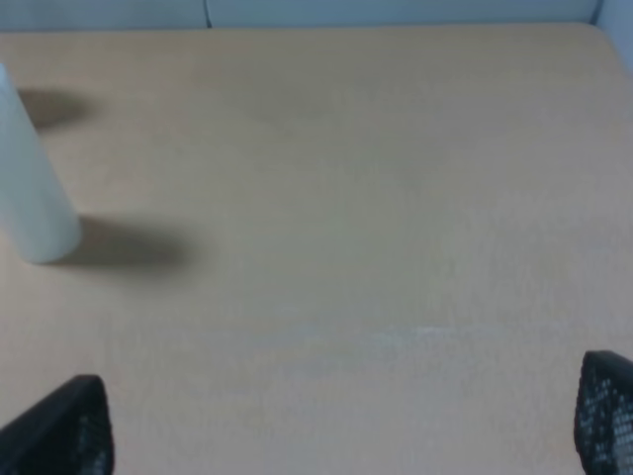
camera range to the surface at (606, 370) = 0.11 meters.
range to the surface at (336, 76) = 0.60 meters.
distance camera to the surface at (155, 114) = 0.56 meters.
